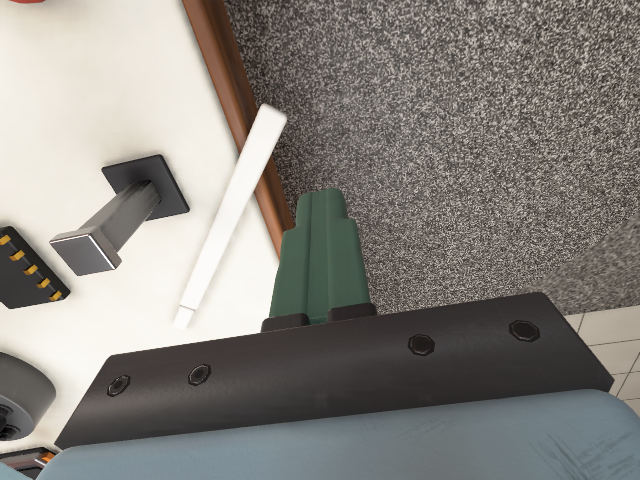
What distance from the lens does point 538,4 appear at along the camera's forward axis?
0.81 metres

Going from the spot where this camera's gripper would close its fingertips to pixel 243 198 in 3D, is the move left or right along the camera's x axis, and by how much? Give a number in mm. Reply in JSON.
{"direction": "left", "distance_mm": 70}

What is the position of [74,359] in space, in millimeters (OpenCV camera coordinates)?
(-323, 157, 428)

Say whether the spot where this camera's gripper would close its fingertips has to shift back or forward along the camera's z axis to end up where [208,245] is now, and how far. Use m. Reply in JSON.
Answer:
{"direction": "forward", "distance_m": 0.160}

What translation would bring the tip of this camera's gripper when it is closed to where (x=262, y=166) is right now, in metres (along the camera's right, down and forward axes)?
(-0.050, -0.050, 0.115)

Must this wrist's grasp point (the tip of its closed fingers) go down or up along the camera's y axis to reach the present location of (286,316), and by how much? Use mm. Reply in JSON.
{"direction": "down", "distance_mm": 31}

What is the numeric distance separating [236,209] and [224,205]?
0.01m

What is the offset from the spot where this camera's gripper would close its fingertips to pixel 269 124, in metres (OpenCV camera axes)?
(-0.041, -0.077, 0.096)

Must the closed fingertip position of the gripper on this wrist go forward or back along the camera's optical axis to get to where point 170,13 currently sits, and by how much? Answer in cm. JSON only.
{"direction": "forward", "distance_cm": 6.3}

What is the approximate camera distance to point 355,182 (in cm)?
108.6

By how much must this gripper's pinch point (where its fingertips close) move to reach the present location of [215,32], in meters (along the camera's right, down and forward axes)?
(-0.076, -0.134, 0.075)

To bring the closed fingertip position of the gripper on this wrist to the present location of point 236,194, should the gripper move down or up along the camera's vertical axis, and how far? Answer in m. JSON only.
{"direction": "up", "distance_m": 0.028}

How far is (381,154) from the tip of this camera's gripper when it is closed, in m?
0.94

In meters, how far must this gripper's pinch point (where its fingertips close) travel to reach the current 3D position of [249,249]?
0.19

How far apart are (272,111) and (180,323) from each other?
0.872 ft

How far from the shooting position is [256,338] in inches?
2.71

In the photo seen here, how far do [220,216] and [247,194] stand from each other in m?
0.04

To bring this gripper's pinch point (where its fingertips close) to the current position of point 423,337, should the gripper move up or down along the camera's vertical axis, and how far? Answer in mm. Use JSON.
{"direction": "down", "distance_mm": 29}

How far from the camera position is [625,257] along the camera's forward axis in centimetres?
126.6

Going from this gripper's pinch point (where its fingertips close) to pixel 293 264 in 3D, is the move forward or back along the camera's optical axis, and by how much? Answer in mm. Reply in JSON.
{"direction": "back", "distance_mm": 50}
